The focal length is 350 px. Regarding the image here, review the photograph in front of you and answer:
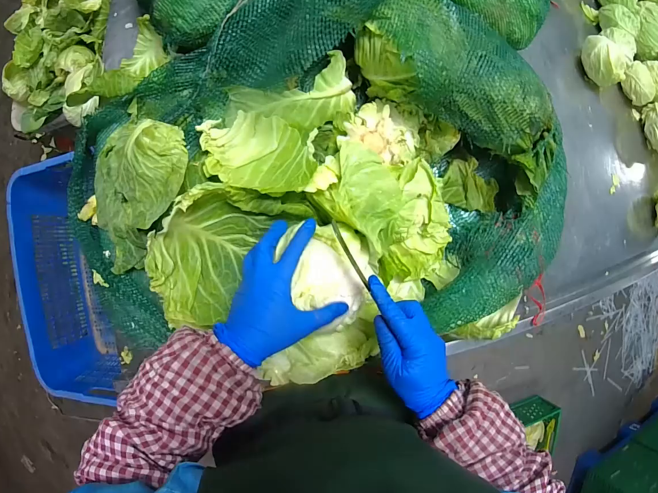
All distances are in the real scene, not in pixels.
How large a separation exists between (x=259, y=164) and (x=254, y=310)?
0.20m

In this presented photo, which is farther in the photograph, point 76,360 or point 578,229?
point 76,360

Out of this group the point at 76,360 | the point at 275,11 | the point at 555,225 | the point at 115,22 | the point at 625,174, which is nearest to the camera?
the point at 275,11

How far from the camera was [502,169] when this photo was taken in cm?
50.8

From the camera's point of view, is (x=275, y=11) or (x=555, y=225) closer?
(x=275, y=11)

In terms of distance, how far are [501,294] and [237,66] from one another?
450 millimetres

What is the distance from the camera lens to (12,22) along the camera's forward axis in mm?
583

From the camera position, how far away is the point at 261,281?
342 mm

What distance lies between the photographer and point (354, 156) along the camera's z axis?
15.58 inches

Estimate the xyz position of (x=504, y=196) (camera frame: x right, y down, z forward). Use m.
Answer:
(0.290, -0.076, 0.523)

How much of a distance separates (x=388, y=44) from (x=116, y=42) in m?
0.48

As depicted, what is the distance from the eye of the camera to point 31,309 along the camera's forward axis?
64.4 centimetres

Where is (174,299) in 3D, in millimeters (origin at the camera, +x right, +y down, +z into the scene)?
(-178, 65, 378)

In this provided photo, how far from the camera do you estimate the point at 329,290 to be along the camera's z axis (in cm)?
36.4

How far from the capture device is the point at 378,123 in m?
0.41

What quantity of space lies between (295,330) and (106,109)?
1.412 feet

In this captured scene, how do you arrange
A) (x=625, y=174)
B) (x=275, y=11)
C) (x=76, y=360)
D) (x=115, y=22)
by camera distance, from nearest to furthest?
(x=275, y=11)
(x=115, y=22)
(x=625, y=174)
(x=76, y=360)

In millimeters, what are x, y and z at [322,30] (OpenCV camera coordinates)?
(-4, -234, 329)

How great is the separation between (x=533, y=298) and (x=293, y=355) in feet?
1.29

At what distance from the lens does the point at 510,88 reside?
36.6 centimetres

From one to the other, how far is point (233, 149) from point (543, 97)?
43.3 cm

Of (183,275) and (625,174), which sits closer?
(183,275)

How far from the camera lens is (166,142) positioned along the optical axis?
405mm
